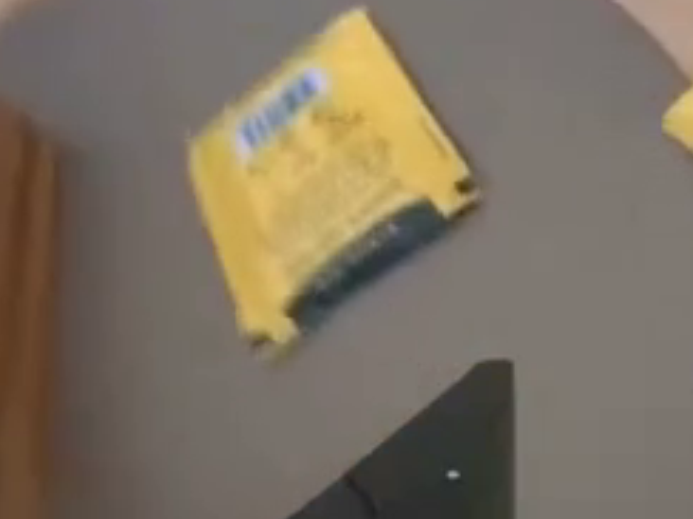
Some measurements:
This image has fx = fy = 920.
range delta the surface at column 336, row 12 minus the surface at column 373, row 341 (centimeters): 5.2
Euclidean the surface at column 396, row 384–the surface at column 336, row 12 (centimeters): 11.4
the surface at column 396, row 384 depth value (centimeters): 20.3
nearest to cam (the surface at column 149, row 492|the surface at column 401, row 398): surface at column 401, row 398
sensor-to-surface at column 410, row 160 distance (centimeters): 21.9
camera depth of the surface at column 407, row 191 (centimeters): 21.5
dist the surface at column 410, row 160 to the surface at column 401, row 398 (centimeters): 5.6
